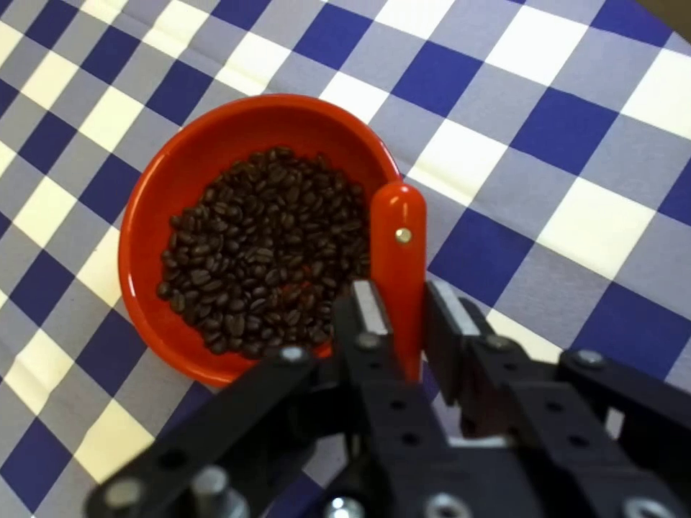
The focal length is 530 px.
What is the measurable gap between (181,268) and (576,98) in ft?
0.812

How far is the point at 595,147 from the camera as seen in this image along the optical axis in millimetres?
301

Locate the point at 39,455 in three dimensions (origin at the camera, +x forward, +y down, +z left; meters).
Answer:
(0.324, 0.127, 0.196)

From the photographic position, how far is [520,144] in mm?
311

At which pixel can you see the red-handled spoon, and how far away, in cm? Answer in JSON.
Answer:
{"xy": [397, 268], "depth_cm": 16.3}

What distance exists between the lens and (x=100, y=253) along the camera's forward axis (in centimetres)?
35.7

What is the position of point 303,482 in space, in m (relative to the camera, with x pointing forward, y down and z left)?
(0.282, 0.120, 0.023)

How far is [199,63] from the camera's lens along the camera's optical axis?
0.384 m

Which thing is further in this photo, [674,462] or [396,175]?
[396,175]

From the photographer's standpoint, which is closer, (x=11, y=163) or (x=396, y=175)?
(x=396, y=175)

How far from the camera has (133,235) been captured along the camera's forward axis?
290mm

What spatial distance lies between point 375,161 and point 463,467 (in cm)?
20.9

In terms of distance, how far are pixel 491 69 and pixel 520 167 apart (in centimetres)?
6.7

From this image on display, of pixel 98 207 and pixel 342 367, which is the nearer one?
pixel 342 367

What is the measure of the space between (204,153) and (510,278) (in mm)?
190

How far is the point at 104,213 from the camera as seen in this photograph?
366 millimetres

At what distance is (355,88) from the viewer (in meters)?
0.346

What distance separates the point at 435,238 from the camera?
1.004 ft
